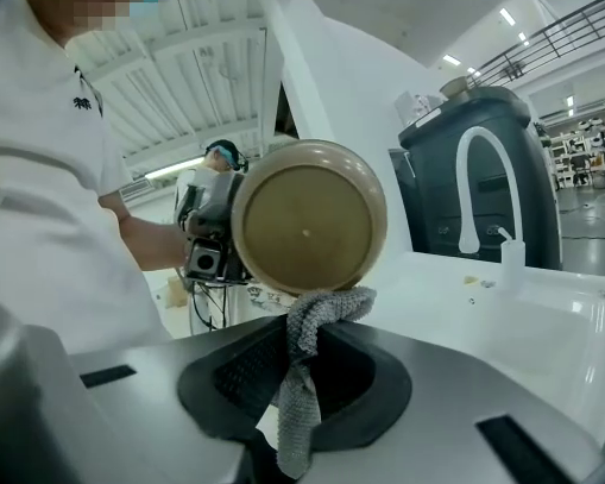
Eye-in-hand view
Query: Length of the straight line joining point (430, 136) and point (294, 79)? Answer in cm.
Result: 74.8
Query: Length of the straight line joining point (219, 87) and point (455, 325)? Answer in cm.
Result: 264.4
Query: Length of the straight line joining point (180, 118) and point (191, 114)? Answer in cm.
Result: 17.4
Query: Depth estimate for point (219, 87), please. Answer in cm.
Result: 152.5
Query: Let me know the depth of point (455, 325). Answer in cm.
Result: 33.8
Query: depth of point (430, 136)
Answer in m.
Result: 0.586
